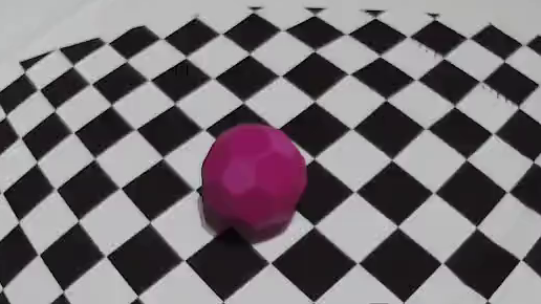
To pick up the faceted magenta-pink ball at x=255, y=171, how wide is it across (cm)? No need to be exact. 3
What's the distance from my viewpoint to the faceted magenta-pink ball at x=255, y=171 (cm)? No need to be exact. 17
